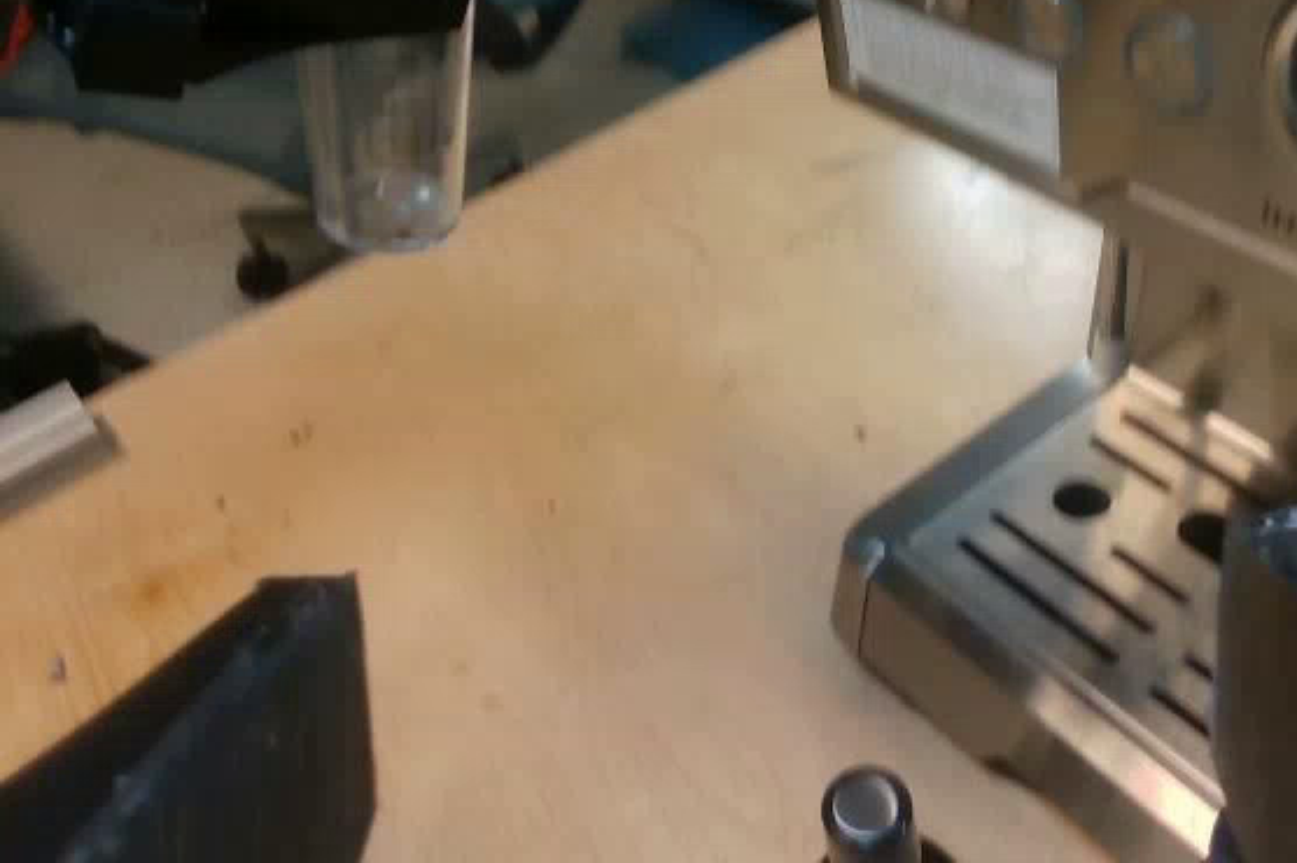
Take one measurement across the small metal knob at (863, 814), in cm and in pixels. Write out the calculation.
Physical size ≈ 2.4 cm
Endpoints: (822, 814), (913, 814)
Size in the image = 913 - 822 = 91 px
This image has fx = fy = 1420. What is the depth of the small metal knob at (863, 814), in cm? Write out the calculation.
Depth = focal length × physical size / size in the image = 1420 × 2.4 / 91 = 37.5 cm
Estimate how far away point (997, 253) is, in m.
0.662
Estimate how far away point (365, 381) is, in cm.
65.8
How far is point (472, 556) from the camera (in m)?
0.567
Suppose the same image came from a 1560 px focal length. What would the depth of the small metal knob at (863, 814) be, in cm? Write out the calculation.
Depth = focal length × physical size / size in the image = 1560 × 2.4 / 91 = 41.1 cm
